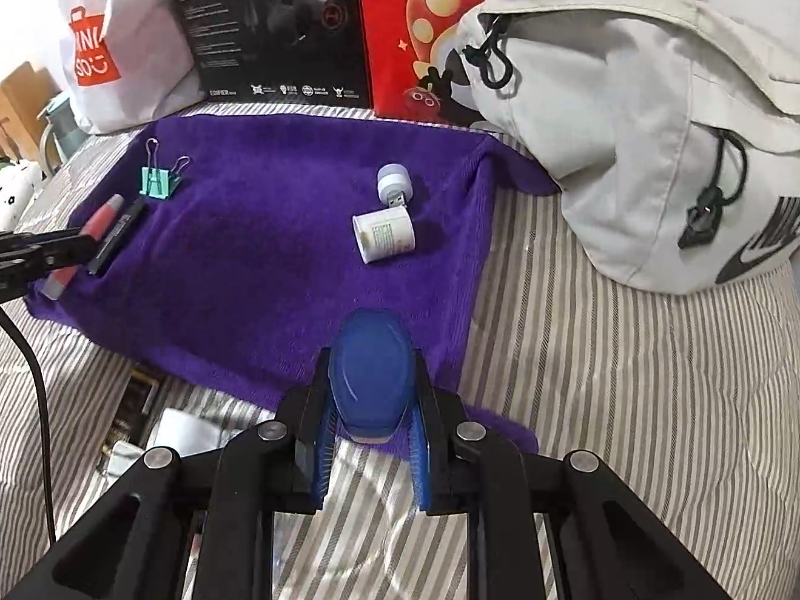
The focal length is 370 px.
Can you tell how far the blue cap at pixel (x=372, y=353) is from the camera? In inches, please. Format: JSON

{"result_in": 3.7}

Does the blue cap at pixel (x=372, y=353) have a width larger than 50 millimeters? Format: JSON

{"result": false}

